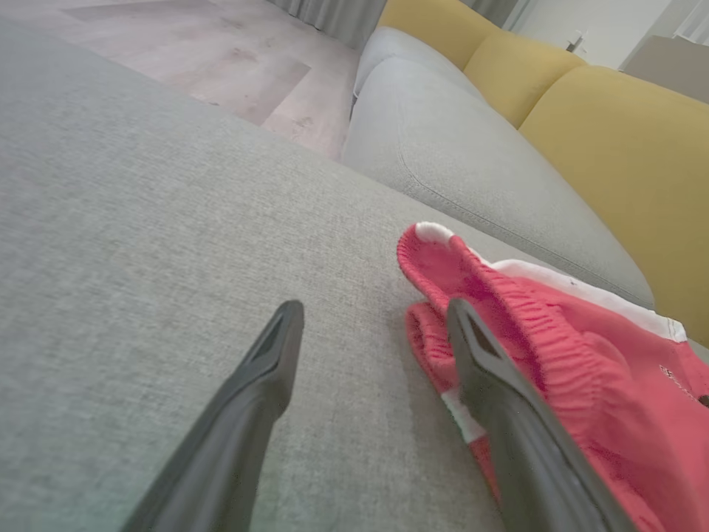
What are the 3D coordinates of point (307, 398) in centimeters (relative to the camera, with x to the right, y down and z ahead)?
(-1.5, 4.4, 11.8)

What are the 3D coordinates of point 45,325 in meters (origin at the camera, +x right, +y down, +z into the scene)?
(-0.087, 0.017, 0.103)

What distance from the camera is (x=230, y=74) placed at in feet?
4.610

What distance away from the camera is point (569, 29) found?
196.2 cm

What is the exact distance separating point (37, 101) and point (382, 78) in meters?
1.008

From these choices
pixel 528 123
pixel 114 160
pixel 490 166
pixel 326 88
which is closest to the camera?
pixel 114 160

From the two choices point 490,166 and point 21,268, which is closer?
point 21,268

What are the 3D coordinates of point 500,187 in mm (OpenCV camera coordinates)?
(223, -120, 545)

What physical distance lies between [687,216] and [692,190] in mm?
59

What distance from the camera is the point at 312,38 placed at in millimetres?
2684

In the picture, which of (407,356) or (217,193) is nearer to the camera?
(407,356)

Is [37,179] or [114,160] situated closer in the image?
[37,179]

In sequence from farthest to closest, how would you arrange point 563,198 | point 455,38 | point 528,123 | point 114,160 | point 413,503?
point 455,38 > point 528,123 > point 563,198 > point 114,160 > point 413,503

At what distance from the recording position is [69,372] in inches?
3.79

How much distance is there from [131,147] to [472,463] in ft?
0.680

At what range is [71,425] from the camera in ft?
0.288

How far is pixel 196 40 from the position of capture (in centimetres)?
151.4

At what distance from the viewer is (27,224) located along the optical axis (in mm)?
124

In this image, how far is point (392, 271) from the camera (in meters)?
0.194

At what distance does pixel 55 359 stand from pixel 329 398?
0.078 meters

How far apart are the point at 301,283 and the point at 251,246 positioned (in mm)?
28

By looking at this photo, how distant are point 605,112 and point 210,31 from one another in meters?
1.664

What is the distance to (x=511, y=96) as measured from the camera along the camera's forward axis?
155.9cm
